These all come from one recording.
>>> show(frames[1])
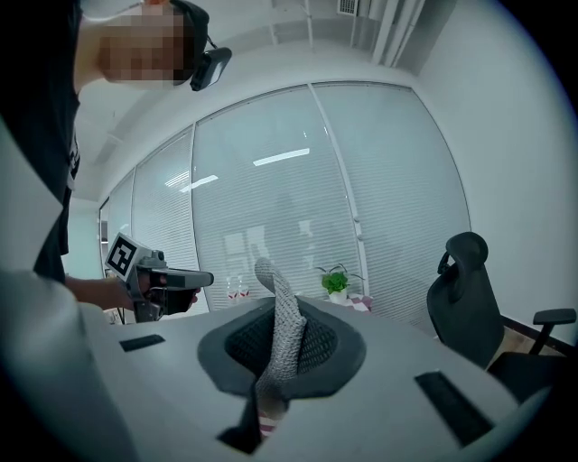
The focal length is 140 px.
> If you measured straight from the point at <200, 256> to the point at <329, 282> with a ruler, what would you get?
0.893 metres
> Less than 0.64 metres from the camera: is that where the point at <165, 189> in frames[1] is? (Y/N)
N
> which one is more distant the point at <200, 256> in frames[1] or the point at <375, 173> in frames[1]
the point at <200, 256> in frames[1]
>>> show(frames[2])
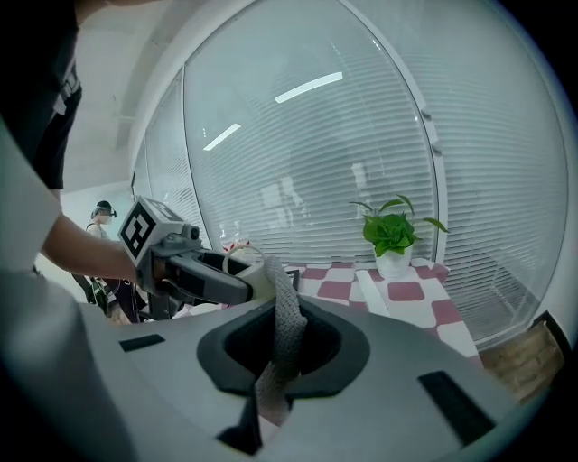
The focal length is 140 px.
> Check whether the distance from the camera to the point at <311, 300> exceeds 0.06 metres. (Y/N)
Y
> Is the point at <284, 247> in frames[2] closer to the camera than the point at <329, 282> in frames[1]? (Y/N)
Y
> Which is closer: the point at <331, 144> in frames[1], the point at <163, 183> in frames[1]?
the point at <331, 144> in frames[1]
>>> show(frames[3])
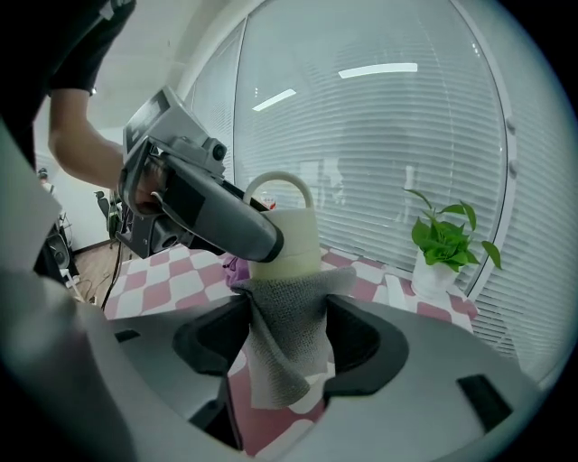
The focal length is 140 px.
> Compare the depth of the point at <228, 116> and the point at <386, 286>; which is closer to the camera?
the point at <386, 286>
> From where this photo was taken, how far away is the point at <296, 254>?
0.083 metres
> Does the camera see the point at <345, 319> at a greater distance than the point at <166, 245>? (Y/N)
N
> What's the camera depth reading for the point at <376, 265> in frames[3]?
0.339 metres
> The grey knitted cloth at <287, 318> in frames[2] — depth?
0.078 metres
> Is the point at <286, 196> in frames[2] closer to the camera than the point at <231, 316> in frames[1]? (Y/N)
N
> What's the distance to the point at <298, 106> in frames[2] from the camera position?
0.386 metres
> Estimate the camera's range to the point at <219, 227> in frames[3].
0.066 metres
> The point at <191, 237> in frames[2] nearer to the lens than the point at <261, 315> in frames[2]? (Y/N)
N
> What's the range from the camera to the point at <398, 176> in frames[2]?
0.333 metres
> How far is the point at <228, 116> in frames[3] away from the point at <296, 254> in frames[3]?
0.994 metres
